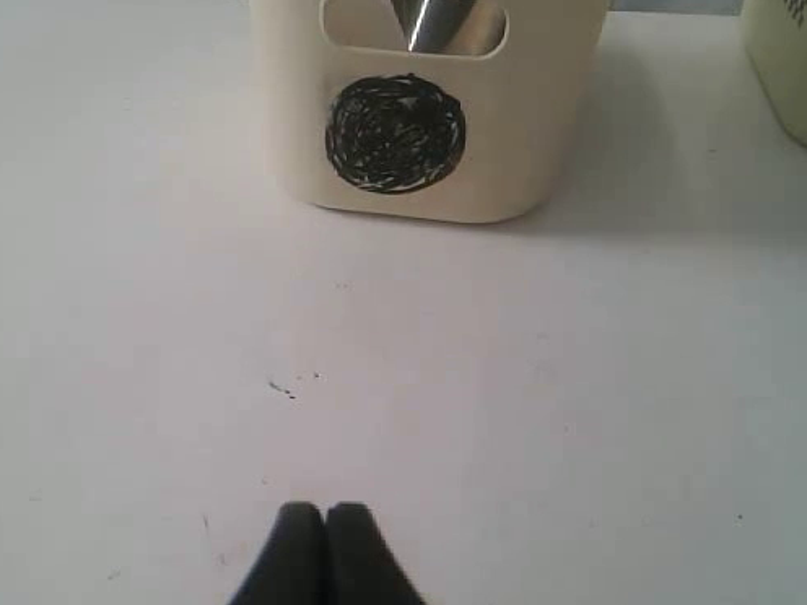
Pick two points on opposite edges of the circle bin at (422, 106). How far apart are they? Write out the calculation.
True span ≈ 14.8 cm
Edges: (267, 108), (576, 108)
Span in the image = 576 - 267 = 309 px
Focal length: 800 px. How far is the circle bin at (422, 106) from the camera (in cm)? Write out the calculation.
Depth = focal length · true span / span in the image = 800 · 14.8 / 309 = 38.3 cm
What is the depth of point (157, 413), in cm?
32.2
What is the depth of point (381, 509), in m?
0.29
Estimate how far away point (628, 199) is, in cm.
44.8
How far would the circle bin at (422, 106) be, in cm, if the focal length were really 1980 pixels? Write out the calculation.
Depth = focal length · true span / span in the image = 1980 · 14.8 / 309 = 94.8 cm
